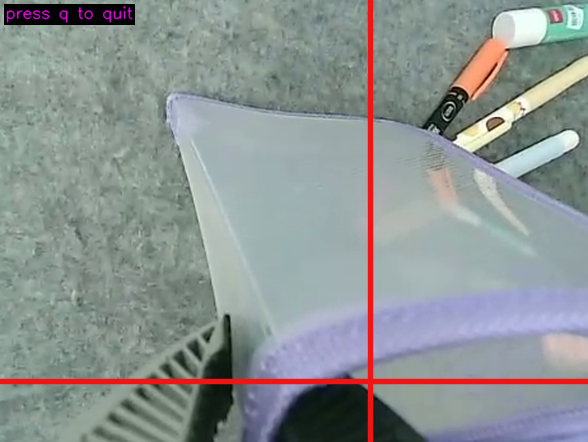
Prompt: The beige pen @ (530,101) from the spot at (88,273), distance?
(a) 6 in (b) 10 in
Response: b

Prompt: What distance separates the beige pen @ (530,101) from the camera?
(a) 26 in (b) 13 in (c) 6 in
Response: b

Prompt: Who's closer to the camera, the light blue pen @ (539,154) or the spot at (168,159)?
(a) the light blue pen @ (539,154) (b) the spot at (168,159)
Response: b

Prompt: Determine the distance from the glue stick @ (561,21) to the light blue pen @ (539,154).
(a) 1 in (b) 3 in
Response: b

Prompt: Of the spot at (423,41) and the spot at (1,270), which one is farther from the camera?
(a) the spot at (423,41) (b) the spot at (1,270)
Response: a

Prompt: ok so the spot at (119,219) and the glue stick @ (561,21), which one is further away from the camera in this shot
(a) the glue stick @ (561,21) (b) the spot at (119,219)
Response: a

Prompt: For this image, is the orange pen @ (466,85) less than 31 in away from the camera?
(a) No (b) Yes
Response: b

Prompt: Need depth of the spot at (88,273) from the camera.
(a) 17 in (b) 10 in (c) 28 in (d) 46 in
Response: b

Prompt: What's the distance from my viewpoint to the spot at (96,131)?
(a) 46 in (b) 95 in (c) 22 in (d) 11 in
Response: d

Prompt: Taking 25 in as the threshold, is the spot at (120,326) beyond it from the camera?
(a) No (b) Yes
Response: a

